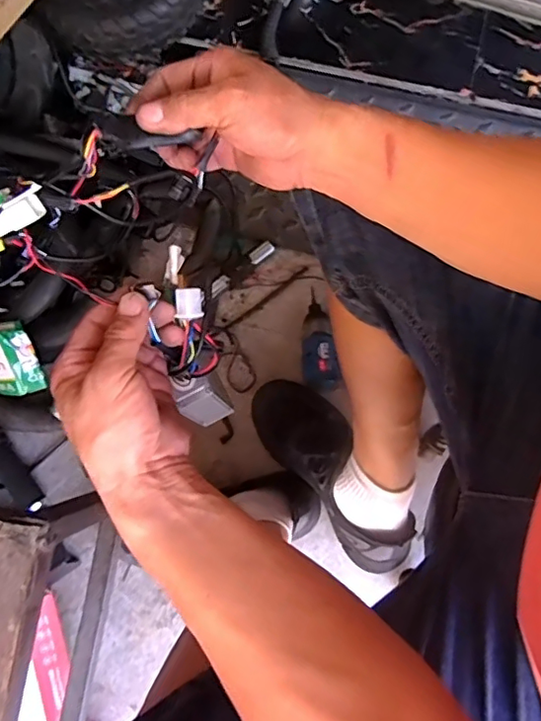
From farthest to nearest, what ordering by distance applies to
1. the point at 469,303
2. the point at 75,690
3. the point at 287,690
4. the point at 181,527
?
the point at 75,690 > the point at 469,303 > the point at 181,527 > the point at 287,690

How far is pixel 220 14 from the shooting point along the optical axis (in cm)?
82.8

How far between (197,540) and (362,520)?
0.388 m

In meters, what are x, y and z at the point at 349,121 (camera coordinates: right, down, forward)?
(0.054, -0.162, 0.370)

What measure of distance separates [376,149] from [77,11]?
571mm

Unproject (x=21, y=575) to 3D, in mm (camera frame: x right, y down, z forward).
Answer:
(-190, 162, 430)

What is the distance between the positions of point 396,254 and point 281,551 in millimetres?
248

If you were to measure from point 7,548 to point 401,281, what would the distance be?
0.373 m

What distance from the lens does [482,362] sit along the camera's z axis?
44.3 cm

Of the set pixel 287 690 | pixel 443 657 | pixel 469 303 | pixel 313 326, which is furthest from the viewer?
pixel 313 326

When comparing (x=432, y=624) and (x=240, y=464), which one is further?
(x=240, y=464)

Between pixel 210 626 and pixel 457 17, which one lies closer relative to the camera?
pixel 210 626

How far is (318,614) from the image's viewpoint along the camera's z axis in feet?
1.046

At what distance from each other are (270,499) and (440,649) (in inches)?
12.61

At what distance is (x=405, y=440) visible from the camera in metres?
0.606

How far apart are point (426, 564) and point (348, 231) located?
0.890ft

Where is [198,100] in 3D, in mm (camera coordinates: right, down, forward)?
(-47, -171, 358)

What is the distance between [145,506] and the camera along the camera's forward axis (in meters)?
0.343

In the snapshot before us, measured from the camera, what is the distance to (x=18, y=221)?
1.127 feet

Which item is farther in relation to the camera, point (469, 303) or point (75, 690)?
point (75, 690)

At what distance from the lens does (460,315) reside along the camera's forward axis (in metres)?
0.447

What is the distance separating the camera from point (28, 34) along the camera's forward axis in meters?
0.806

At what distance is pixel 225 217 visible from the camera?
0.811m
